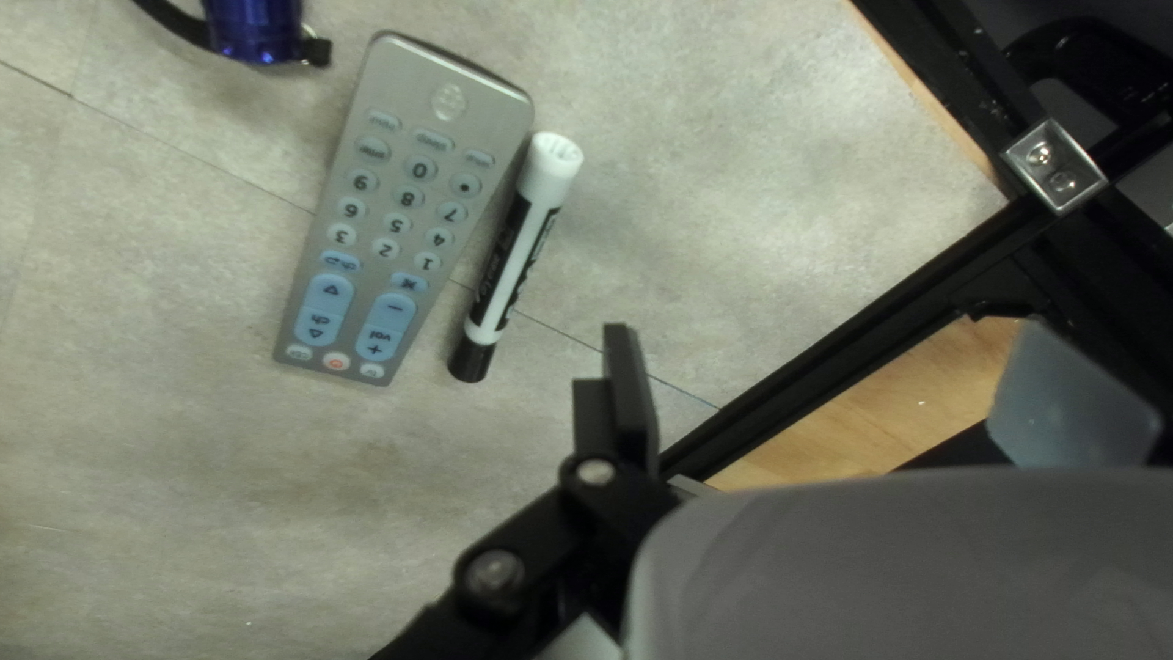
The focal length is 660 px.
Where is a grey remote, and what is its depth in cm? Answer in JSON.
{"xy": [437, 122], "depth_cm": 19.0}
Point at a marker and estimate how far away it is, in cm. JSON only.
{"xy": [551, 164], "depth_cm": 21.6}
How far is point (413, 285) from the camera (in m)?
0.24
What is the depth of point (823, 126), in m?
0.23
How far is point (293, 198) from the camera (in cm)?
23.6
